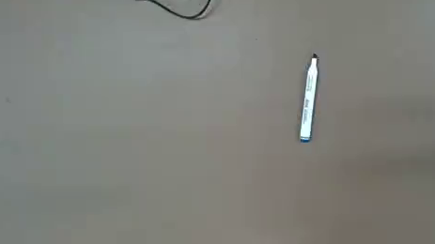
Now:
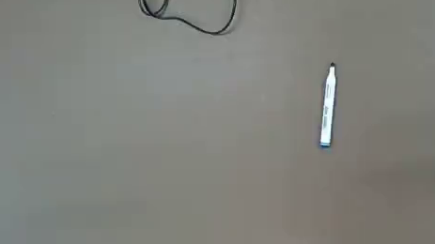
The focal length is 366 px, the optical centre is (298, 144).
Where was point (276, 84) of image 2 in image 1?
[255, 75]
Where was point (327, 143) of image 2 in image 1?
[307, 137]
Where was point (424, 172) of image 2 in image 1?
[404, 168]
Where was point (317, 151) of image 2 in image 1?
[296, 145]
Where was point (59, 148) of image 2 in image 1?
[16, 137]
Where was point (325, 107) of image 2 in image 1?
[306, 100]
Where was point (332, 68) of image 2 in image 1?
[314, 59]
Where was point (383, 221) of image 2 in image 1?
[362, 218]
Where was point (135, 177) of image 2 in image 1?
[102, 169]
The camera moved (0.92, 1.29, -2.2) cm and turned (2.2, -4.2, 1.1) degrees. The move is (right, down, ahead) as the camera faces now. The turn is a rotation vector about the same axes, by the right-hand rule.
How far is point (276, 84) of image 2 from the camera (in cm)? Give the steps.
In image 1: (255, 75)
Lens distortion: small
Corrected for the turn = (255, 75) rotated by (-2.2, 4.2, -1.1) degrees = (281, 90)
Parallax in y = 90 - 84 = 6 px, too small to triangulate
Depth by eye ≈ 60.3 cm
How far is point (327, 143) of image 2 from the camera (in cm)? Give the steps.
In image 1: (307, 137)
Lens distortion: small
Corrected for the turn = (307, 137) rotated by (-2.2, 4.2, -1.1) degrees = (334, 151)
Parallax in y = 151 - 143 = 8 px, too small to triangulate
Depth by eye ≈ 59.9 cm
